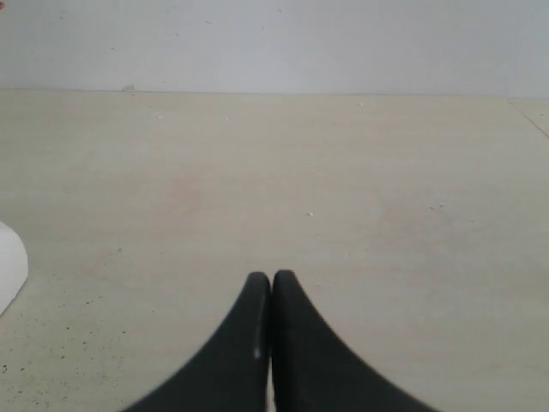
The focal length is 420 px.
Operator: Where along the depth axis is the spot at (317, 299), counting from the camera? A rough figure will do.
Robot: Approximately 0.33 meters.
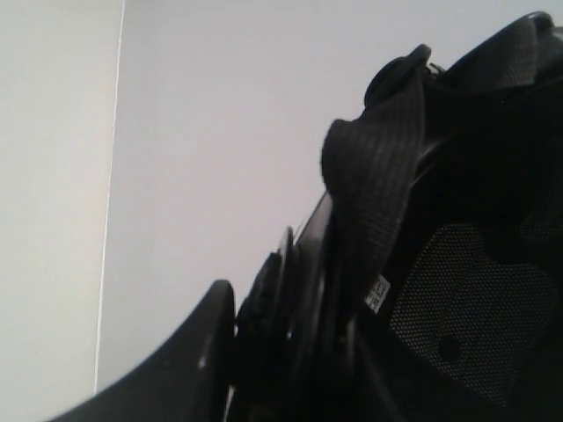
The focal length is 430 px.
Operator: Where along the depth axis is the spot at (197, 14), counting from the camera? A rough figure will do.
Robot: Approximately 1.15 meters.
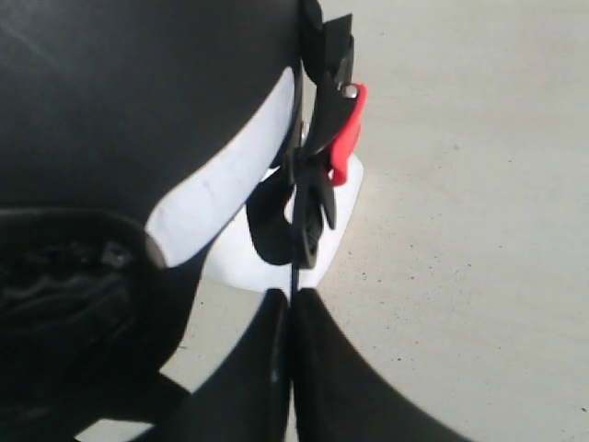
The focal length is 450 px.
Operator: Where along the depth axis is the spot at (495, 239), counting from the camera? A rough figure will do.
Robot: Approximately 0.32 meters.
